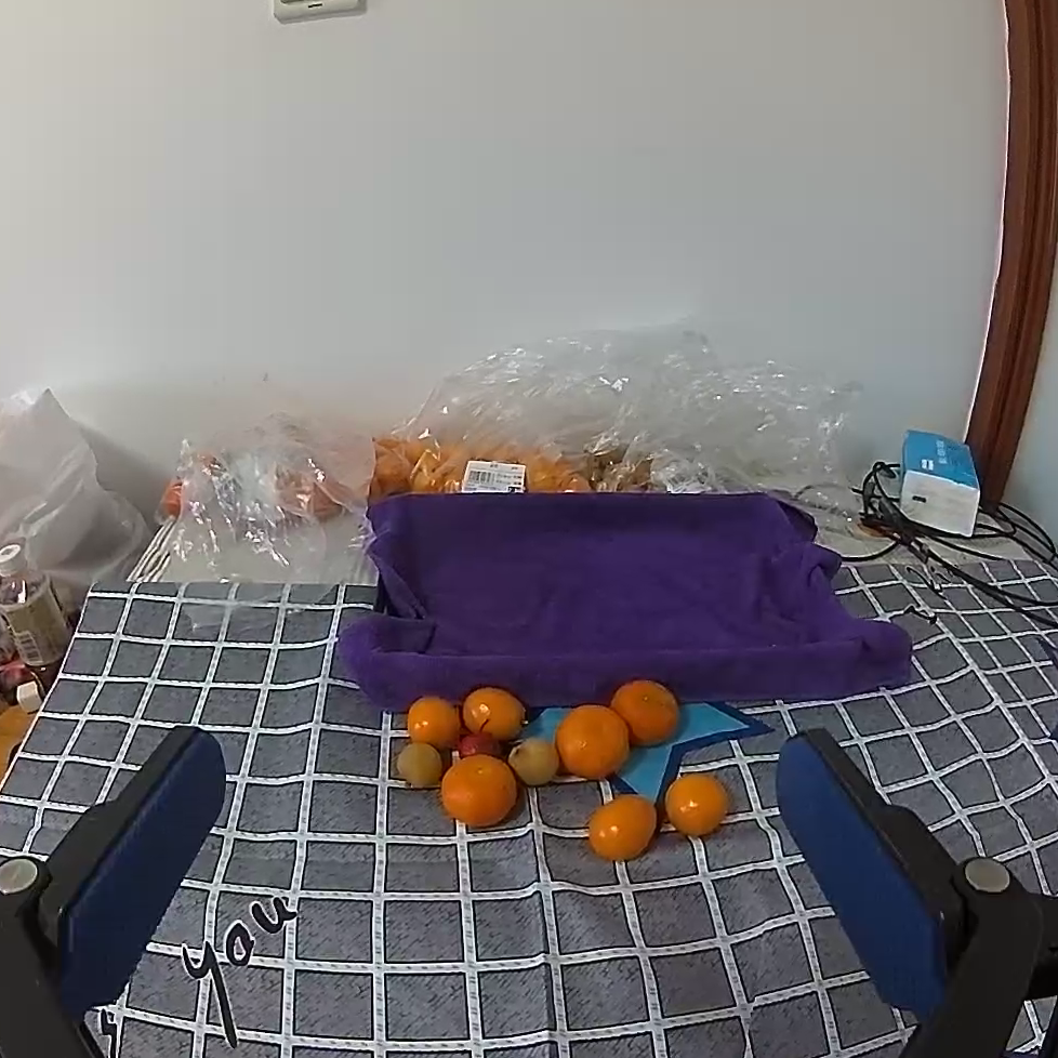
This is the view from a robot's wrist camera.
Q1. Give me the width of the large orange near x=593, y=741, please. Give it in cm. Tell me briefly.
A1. For the large orange near x=593, y=741, the width is 4 cm.

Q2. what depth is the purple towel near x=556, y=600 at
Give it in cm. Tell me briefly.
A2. In this image, the depth of the purple towel near x=556, y=600 is roughly 49 cm.

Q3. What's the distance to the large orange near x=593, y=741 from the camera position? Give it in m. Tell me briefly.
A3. Along the camera's viewing axis, the large orange near x=593, y=741 is 0.35 m out.

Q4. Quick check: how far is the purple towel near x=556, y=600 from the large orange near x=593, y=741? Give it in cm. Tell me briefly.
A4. distance from the purple towel near x=556, y=600 to the large orange near x=593, y=741 is roughly 16 cm

